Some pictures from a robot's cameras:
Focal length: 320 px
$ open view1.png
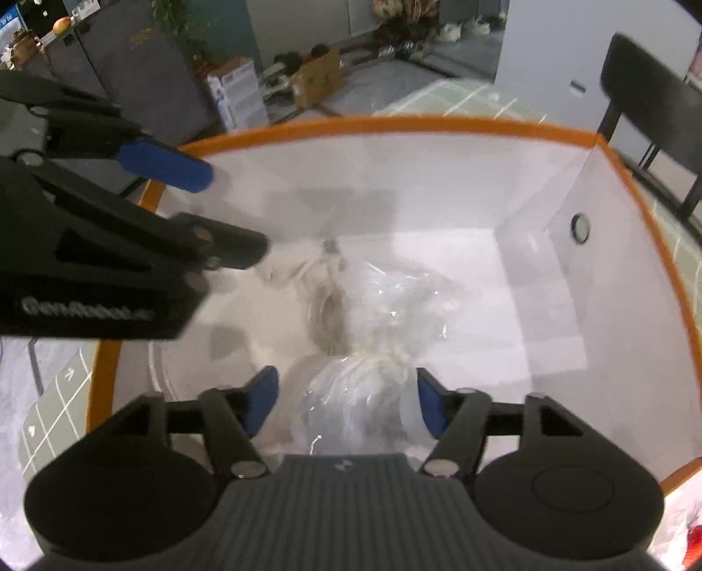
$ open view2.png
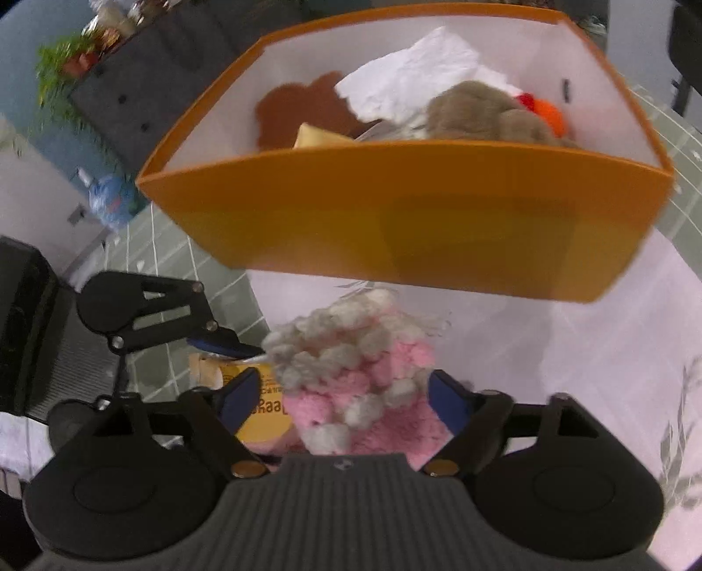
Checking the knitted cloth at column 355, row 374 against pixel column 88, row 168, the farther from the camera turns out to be pixel column 88, row 168.
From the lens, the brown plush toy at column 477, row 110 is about 14 cm away.
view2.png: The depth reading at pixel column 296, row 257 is 23 cm.
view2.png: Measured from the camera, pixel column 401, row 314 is 17 cm away.
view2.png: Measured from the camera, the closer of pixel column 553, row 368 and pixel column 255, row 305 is pixel column 553, row 368.
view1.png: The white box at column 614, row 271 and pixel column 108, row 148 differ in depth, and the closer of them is pixel column 108, row 148.
